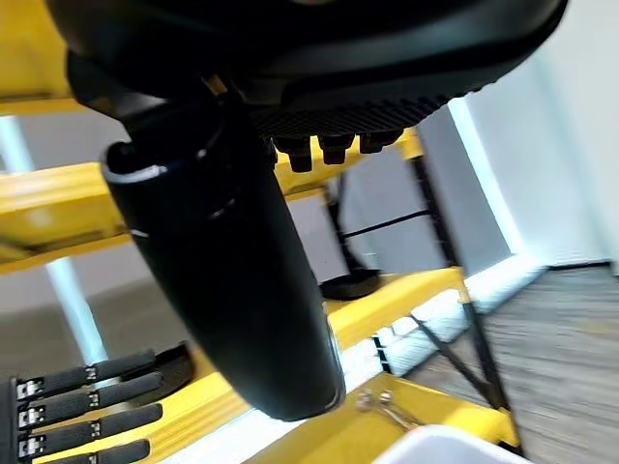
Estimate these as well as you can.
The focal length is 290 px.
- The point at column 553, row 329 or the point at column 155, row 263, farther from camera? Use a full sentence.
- In terms of distance to the camera, between the point at column 553, row 329 and the point at column 155, row 263 the larger belongs to the point at column 553, row 329.
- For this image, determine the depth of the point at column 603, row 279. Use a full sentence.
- The point at column 603, row 279 sits 152.7 centimeters from the camera.
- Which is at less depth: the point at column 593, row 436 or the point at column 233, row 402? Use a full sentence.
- For the point at column 593, row 436 versus the point at column 233, row 402, closer to the camera is the point at column 233, row 402.
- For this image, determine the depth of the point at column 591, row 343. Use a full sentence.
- In camera coordinates, the point at column 591, row 343 has a depth of 110.0 centimeters.
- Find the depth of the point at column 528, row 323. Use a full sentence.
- Looking through the camera, the point at column 528, row 323 is about 142.2 centimeters away.
